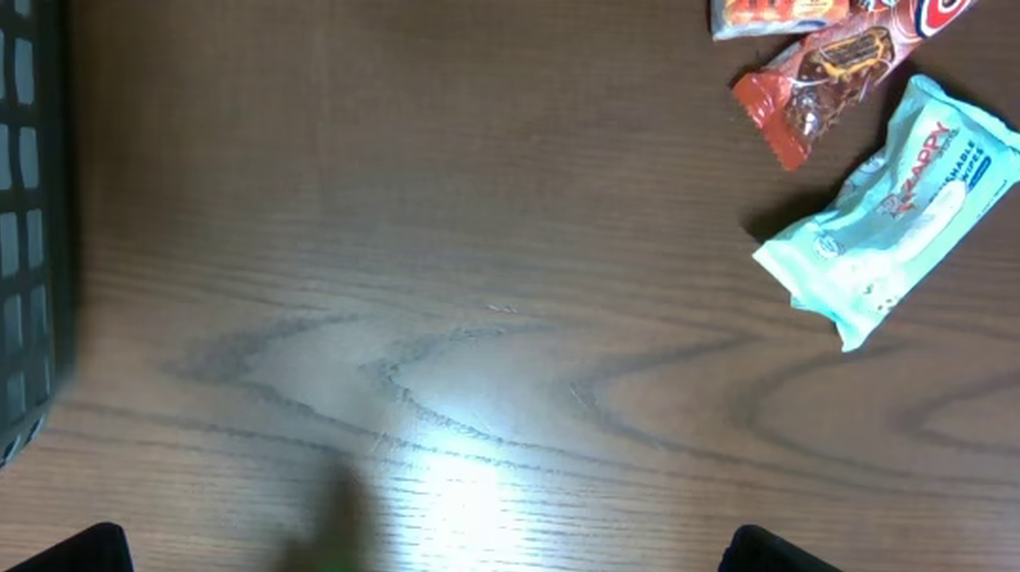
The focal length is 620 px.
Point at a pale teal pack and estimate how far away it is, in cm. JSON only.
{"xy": [850, 256], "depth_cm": 29.1}
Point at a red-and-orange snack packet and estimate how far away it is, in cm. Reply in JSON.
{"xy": [795, 95], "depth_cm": 29.5}
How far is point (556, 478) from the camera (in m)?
0.366
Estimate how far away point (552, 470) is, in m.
0.365
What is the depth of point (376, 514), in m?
0.375
